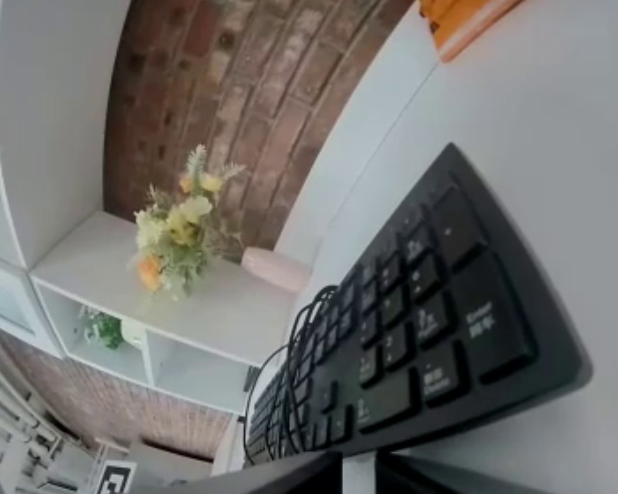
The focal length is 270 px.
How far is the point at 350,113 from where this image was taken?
1.418 feet

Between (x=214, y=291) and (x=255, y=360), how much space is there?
164mm

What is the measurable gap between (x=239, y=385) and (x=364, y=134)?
2.092 ft

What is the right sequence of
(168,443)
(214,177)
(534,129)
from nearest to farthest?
(534,129), (214,177), (168,443)

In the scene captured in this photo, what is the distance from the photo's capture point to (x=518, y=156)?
0.13 meters

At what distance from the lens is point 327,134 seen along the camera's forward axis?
1.764 ft

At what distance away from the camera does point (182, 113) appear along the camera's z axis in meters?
0.55

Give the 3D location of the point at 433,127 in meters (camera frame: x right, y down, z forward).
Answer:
(0.125, -0.133, 0.266)

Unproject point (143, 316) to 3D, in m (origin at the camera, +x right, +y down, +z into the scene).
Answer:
(-0.287, 0.104, 0.428)

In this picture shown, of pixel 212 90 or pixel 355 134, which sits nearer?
pixel 355 134

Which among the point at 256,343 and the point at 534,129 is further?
the point at 256,343

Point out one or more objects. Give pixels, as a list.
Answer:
- black keyboard [429,327]

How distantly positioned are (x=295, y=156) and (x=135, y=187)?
0.40 m

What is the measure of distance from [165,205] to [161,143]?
0.24 metres

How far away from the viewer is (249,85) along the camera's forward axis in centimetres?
50.8

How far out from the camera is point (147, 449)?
169.9cm

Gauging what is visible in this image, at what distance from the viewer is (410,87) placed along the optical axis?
15.25 inches

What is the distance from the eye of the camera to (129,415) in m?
1.48
